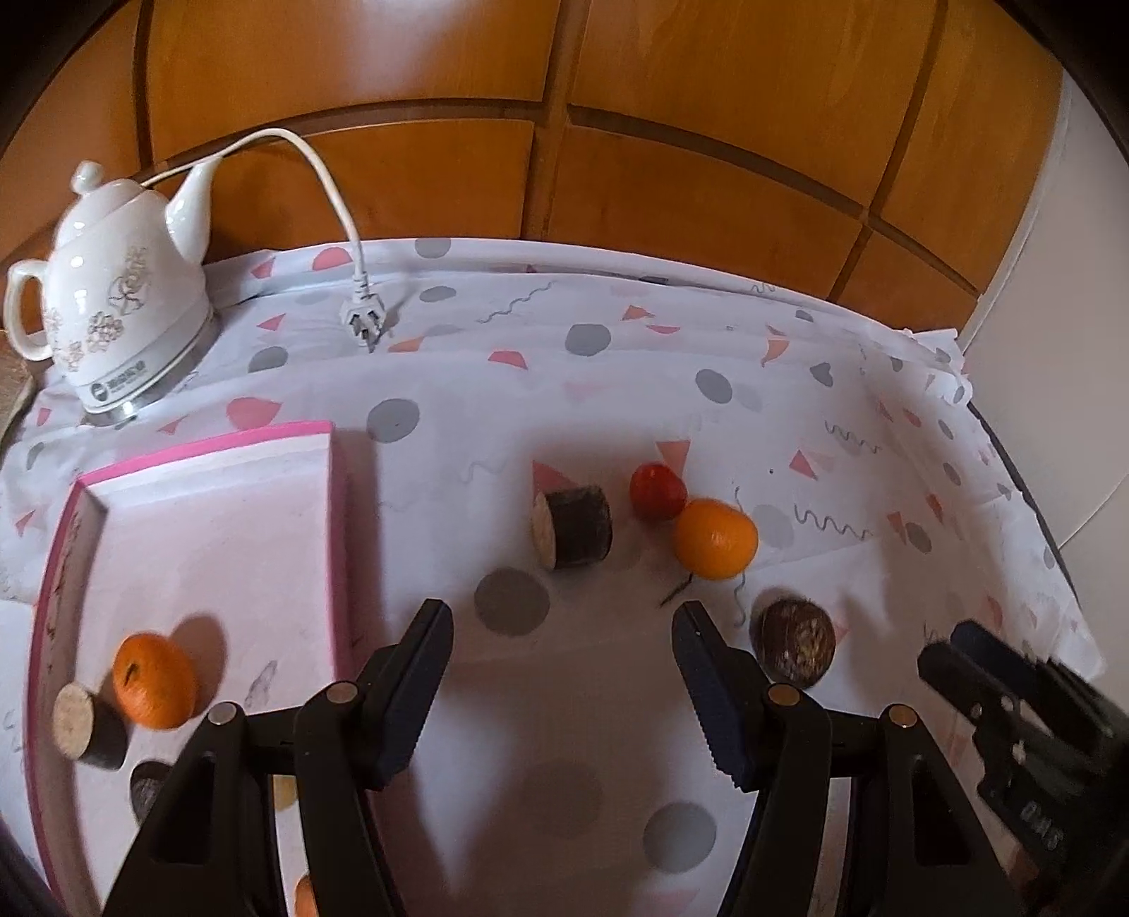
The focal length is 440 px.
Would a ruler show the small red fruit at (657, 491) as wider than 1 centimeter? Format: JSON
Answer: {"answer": true}
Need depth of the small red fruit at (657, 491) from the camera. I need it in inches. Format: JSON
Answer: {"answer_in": 8.0}
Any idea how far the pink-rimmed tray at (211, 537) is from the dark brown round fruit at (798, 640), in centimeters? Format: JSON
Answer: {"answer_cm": 27.5}
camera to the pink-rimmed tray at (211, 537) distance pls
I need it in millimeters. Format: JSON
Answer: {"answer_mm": 158}
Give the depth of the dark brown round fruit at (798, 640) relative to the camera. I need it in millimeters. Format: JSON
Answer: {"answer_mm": 161}
